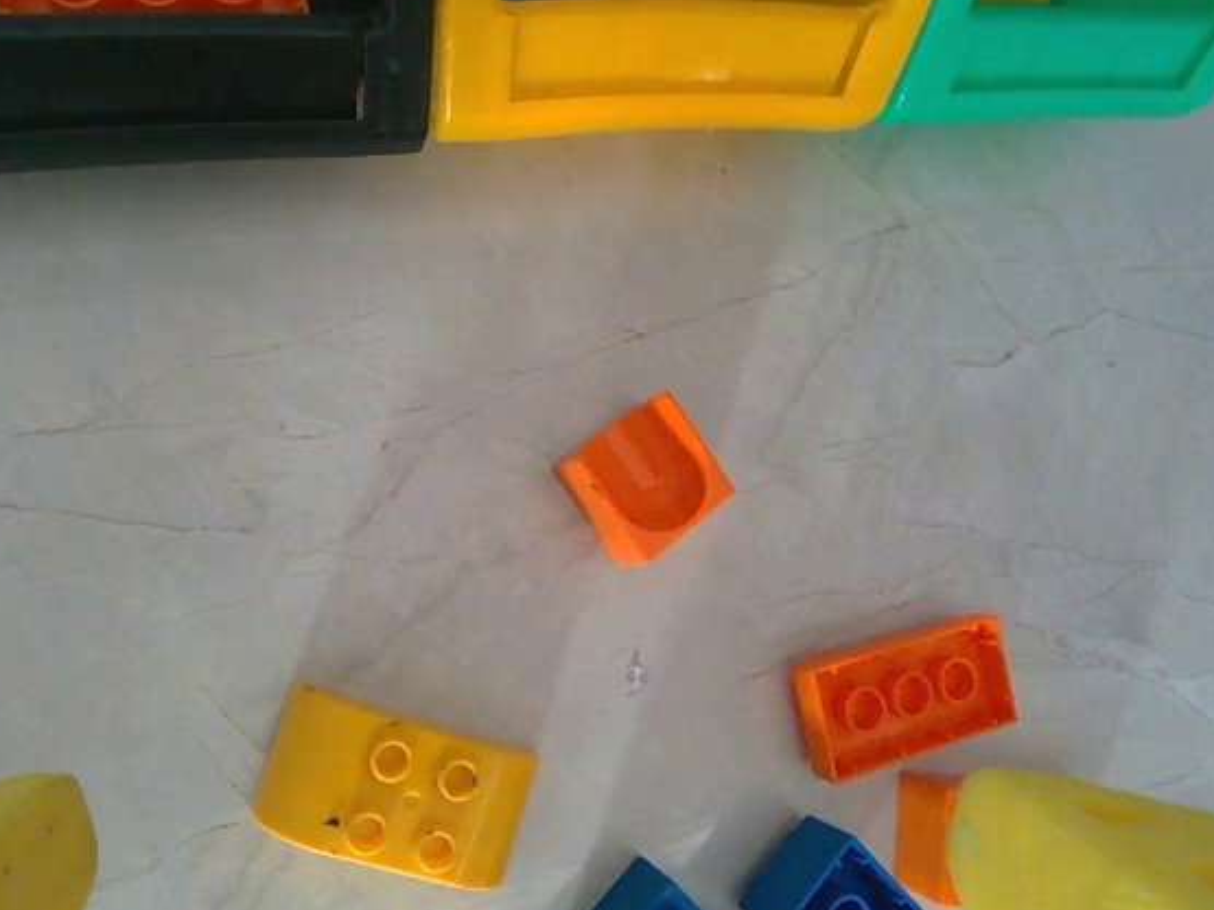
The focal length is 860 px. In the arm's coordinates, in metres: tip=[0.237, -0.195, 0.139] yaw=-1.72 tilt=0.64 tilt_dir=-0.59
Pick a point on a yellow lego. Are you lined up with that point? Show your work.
Yellow lego: pixel (366, 786)
Spot straight below the gripper: (373, 699)
Error right in the picture ≈ -0.002 m
Error up in the picture ≈ -0.019 m
Picture right, in the arm's axes = (cos(yaw), sin(yaw)) = (cos(-1.72), sin(-1.72)) = (-0.149, -0.989)
Picture up, in the arm's axes = (-sin(yaw), cos(yaw)) = (0.989, -0.149)
Move = error right * picture right + error up * picture up = -0.002 * (-0.149, -0.989) + (-0.019) * (0.989, -0.149) = (-0.018, 0.005) m
Goal = tip + move = (0.237, -0.195) + (-0.018, 0.005) = (0.219, -0.190) m
Length of the move = sqrt((-0.018)^2 + 0.005^2) = 0.019 m
Lined up (within 0.02 m)? 0.019 < 0.02, so yes
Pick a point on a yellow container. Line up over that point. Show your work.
Yellow container: pixel (711, 47)
Spot straight below the gripper: (373, 699)
Error right in the picture ≈ 0.070 m
Error up in the picture ≈ 0.149 m
Picture right, in the arm's axes = (cos(yaw), sin(yaw)) = (cos(-1.72), sin(-1.72)) = (-0.149, -0.989)
Picture up, in the arm's axes = (-sin(yaw), cos(yaw)) = (0.989, -0.149)
Move = error right * picture right + error up * picture up = 0.070 * (-0.149, -0.989) + 0.149 * (0.989, -0.149) = (0.137, -0.091) m
Goal = tip + move = (0.237, -0.195) + (0.137, -0.091) = (0.374, -0.286) m
Length of the move = sqrt(0.137^2 + (-0.091)^2) = 0.164 m
Lined up before the move (within 0.02 m)? 0.164 >= 0.02, so no
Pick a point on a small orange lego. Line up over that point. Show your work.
Small orange lego: pixel (644, 477)
Spot straight below the gripper: (373, 699)
Error right in the picture ≈ 0.066 m
Error up in the picture ≈ 0.052 m
Picture right, in the arm's axes = (cos(yaw), sin(yaw)) = (cos(-1.72), sin(-1.72)) = (-0.149, -0.989)
Picture up, in the arm's axes = (-sin(yaw), cos(yaw)) = (0.989, -0.149)
Move = error right * picture right + error up * picture up = 0.066 * (-0.149, -0.989) + 0.052 * (0.989, -0.149) = (0.042, -0.073) m
Goal = tip + move = (0.237, -0.195) + (0.042, -0.073) = (0.279, -0.268) m
Length of the move = sqrt(0.042^2 + (-0.073)^2) = 0.084 m
Lined up before the move (within 0.02 m)? 0.084 >= 0.02, so no
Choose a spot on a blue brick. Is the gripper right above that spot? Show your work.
Blue brick: pixel (823, 895)
Spot straight below the gripper: (373, 699)
Error right in the picture ≈ 0.114 m
Error up in the picture ≈ -0.054 m
Picture right, in the arm's axes = (cos(yaw), sin(yaw)) = (cos(-1.72), sin(-1.72)) = (-0.149, -0.989)
Picture up, in the arm's axes = (-sin(yaw), cos(yaw)) = (0.989, -0.149)
Move = error right * picture right + error up * picture up = 0.114 * (-0.149, -0.989) + (-0.054) * (0.989, -0.149) = (-0.070, -0.105) m
Goal = tip + move = (0.237, -0.195) + (-0.070, -0.105) = (0.167, -0.300) m
Length of the move = sqrt((-0.070)^2 + (-0.105)^2) = 0.126 m
Lined up (within 0.02 m)? 0.126 >= 0.02, so no
